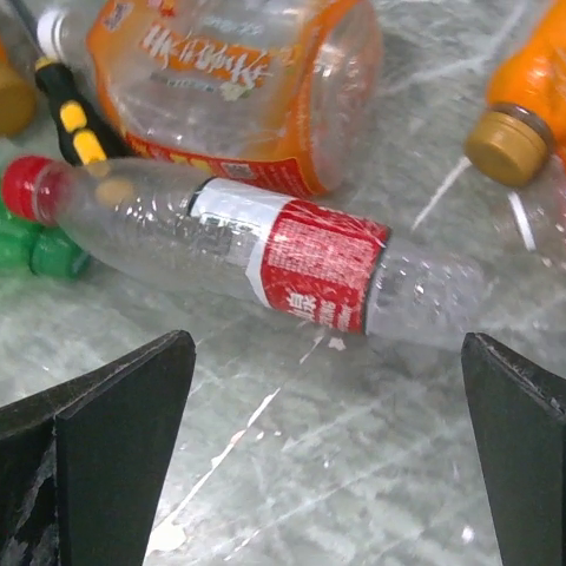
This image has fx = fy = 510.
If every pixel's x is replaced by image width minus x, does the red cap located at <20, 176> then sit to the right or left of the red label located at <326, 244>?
right

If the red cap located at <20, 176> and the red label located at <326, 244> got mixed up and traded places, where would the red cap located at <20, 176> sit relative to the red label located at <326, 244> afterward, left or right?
right

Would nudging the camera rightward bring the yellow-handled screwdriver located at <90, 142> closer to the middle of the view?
no

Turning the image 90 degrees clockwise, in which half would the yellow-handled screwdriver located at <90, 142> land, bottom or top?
top

